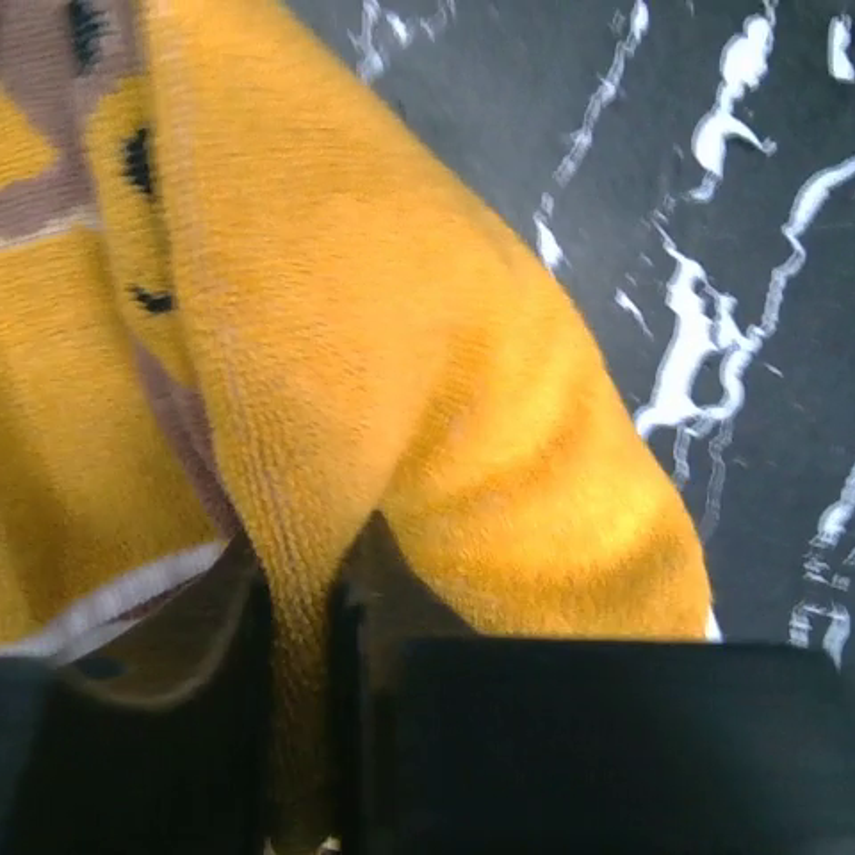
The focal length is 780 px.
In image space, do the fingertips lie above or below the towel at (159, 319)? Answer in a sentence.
The fingertips appear below the towel at (159, 319) in the photo.
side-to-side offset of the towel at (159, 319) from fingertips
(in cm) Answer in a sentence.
I'd say 2.3 cm to the left.
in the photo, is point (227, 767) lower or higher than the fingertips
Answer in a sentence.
Point (227, 767) is lower in the photo.
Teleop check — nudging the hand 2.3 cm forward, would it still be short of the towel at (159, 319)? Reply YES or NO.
NO.
